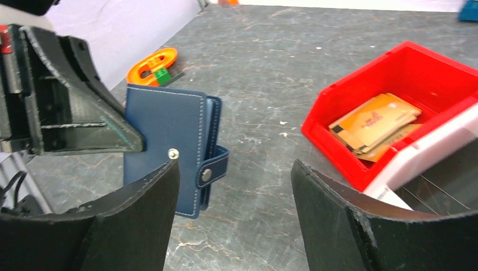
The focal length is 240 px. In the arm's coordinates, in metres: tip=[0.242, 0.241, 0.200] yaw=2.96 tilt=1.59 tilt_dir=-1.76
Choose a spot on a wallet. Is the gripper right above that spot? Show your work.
Wallet: pixel (173, 116)
Spot straight below the gripper: (284, 249)
Gap right in the image ~ -0.051 m
Gap up in the image ~ 0.054 m
Image right, in the arm's axes = (cos(yaw), sin(yaw)) = (cos(2.96), sin(2.96)) = (-0.984, 0.181)
Image up, in the arm's axes = (-sin(yaw), cos(yaw)) = (-0.181, -0.984)
Move = gap right * image right + gap up * image up = -0.051 * (-0.984, 0.181) + 0.054 * (-0.181, -0.984) = (0.040, -0.062) m
Goal = tip + move = (0.242, 0.241) + (0.040, -0.062) = (0.282, 0.179) m
Length of the move = sqrt(0.040**2 + (-0.062)**2) = 0.074 m
Lined up (within 0.02 m)? 0.074 >= 0.02, so no
